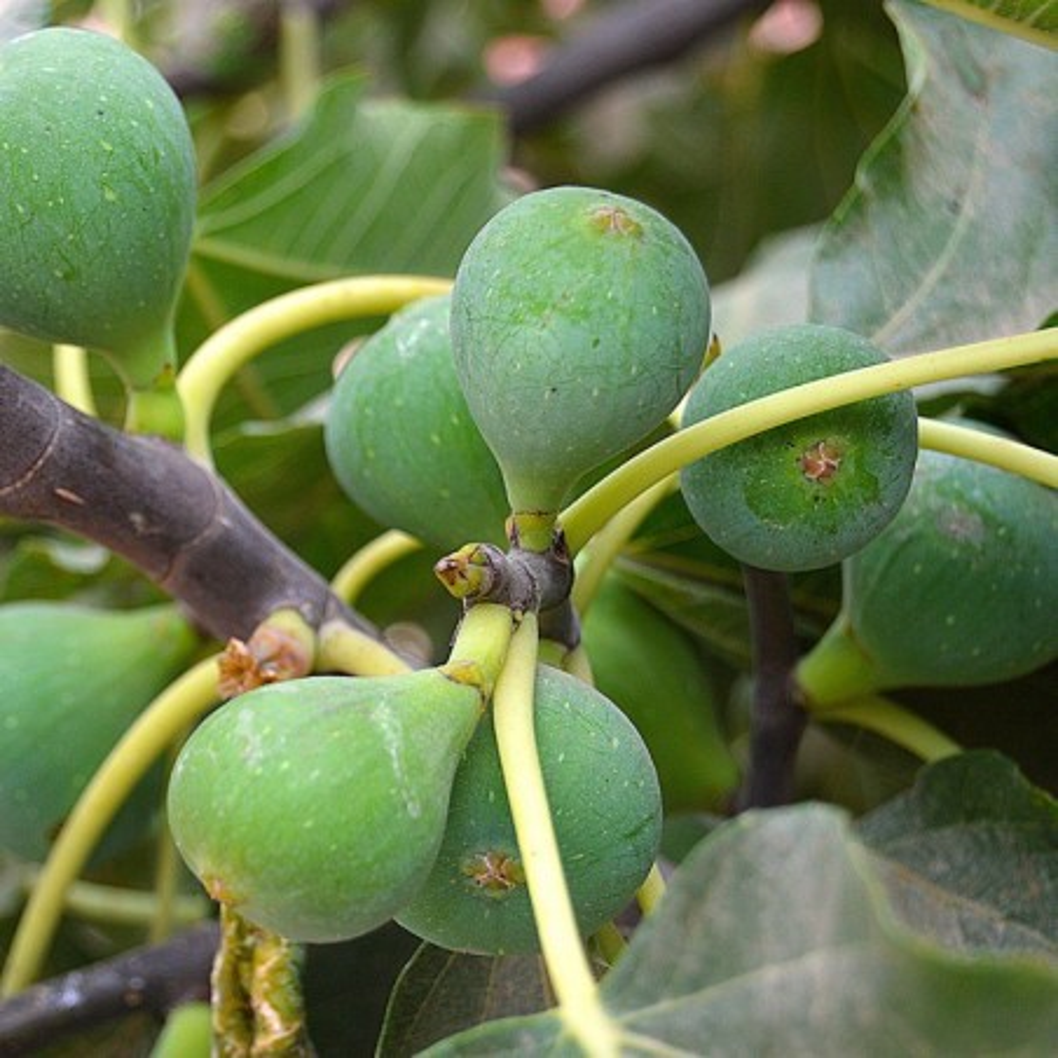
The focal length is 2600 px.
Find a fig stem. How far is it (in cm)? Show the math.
Pixel: (279, 328)
Edge pixels: (181, 396), (445, 279)
Size in the image = sqrt((445 - 181)^2 + (396 - 279)^2) = 289 px
Physical size: about 4.7 cm
Depth = focal length * physical size / size in the image = 2600 * 4.7 / 289 = 42.3 cm
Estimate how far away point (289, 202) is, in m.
0.553
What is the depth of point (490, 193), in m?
0.571
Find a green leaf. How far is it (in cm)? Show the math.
Pixel: (338, 225)
Edge pixels: (183, 352), (469, 108)
Size in the image = sqrt((469 - 183)^2 + (352 - 108)^2) = 376 px
Physical size: about 8.2 cm
Depth = focal length * physical size / size in the image = 2600 * 8.2 / 376 = 56.7 cm
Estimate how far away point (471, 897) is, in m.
0.341
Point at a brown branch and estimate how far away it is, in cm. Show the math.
Pixel: (771, 694)
Edge pixels: (771, 572), (773, 806)
Size in the image = sqrt((773 - 771)^2 + (806 - 572)^2) = 234 px
Physical size: about 4.0 cm
Depth = focal length * physical size / size in the image = 2600 * 4.0 / 234 = 44.4 cm
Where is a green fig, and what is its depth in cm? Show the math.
Pixel: (574, 333)
Edge pixels: (525, 511), (614, 195)
Size in the image = sqrt((614 - 525)^2 + (511 - 195)^2) = 328 px
Physical size: about 4.3 cm
Depth = focal length * physical size / size in the image = 2600 * 4.3 / 328 = 34.1 cm
